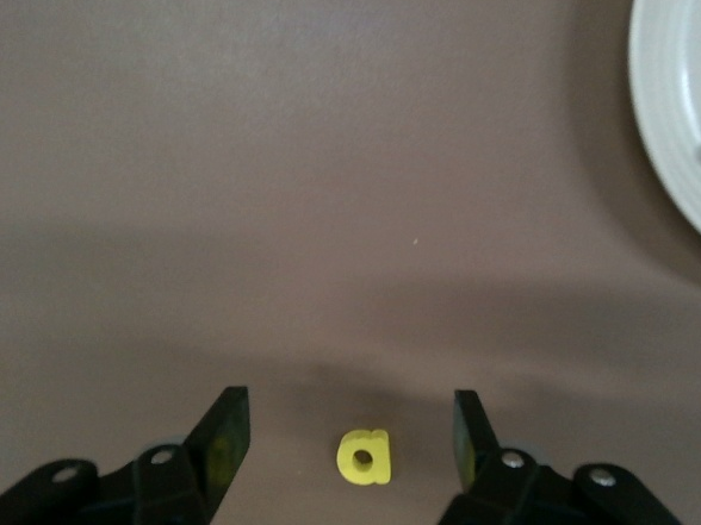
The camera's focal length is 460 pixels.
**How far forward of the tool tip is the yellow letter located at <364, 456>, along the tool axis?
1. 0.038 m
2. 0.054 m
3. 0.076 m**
2

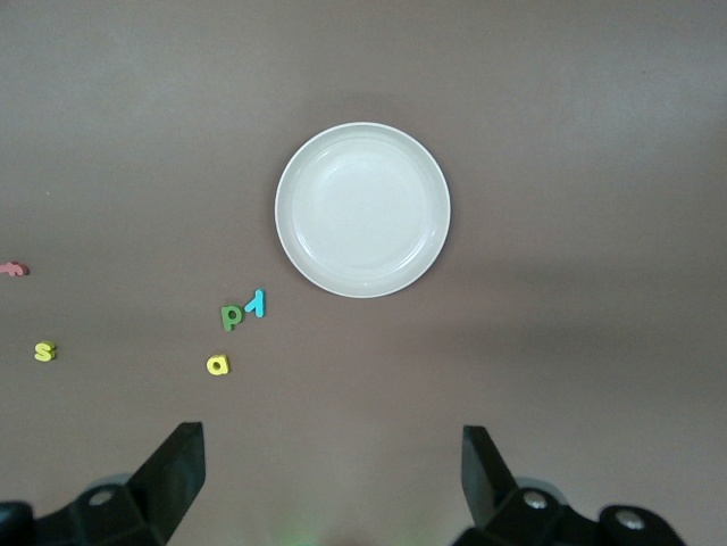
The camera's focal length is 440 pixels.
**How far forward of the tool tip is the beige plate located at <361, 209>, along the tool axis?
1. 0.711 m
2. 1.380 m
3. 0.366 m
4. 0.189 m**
3

